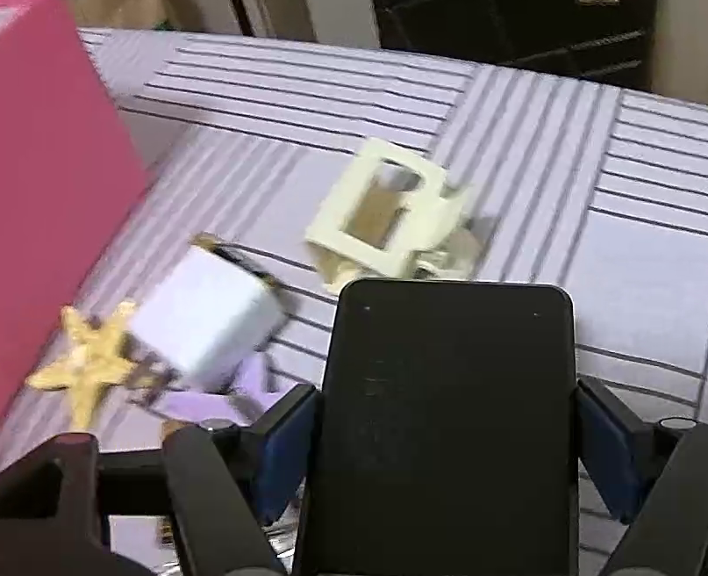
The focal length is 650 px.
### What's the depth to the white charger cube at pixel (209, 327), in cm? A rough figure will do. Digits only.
21

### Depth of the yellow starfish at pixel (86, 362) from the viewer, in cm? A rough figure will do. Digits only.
23

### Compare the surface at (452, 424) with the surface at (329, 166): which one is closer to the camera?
surface at (452, 424)

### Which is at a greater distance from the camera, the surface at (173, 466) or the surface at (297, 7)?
surface at (297, 7)

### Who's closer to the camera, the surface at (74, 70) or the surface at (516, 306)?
surface at (516, 306)

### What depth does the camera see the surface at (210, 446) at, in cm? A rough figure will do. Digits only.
9

